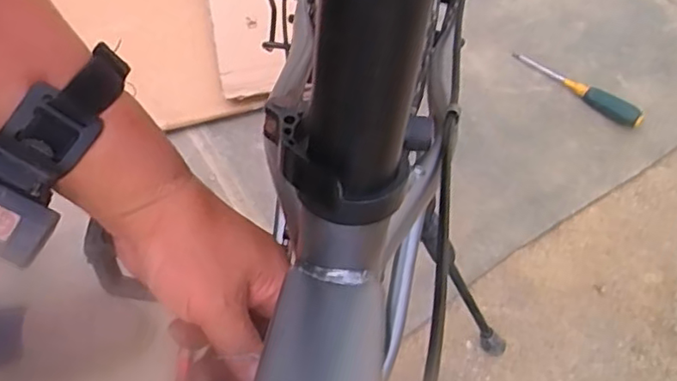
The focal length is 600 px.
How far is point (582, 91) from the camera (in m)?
0.920
